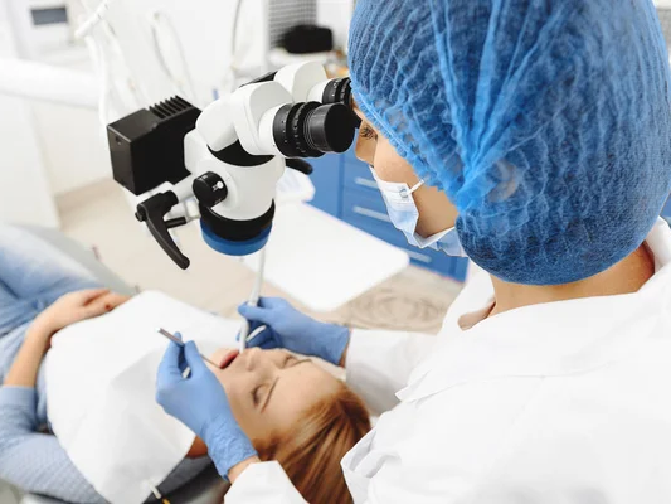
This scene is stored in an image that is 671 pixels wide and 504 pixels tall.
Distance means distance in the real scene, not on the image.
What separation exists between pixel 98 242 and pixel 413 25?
9.09 ft

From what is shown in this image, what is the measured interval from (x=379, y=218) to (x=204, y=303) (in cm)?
97

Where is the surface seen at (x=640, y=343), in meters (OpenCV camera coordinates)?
(0.35, 0.11, 0.60)

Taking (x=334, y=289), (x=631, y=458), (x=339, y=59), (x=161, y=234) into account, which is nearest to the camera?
(x=631, y=458)

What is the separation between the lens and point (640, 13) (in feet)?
1.58

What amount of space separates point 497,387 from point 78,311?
4.15ft

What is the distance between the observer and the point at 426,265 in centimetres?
273

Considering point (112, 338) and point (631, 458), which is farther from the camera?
point (112, 338)

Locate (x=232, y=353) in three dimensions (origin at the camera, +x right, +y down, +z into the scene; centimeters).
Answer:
(-25, 24, 127)

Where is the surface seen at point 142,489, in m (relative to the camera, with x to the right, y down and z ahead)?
(-0.39, 0.48, 1.08)

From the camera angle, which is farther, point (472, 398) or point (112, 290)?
point (112, 290)

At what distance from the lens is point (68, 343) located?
4.61 ft

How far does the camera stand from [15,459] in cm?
112

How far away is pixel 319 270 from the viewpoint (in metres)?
1.31

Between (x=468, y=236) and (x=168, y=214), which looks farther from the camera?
(x=168, y=214)

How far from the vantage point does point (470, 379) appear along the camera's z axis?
644 mm

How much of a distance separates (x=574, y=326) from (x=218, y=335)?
3.42ft

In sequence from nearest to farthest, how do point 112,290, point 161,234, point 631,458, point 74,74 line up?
point 631,458, point 161,234, point 74,74, point 112,290

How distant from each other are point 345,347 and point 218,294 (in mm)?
1444

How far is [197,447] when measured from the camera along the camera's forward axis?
119 centimetres

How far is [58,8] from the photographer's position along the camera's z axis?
9.33ft

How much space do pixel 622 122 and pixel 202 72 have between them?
8.88 feet

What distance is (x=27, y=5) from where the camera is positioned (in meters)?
2.62
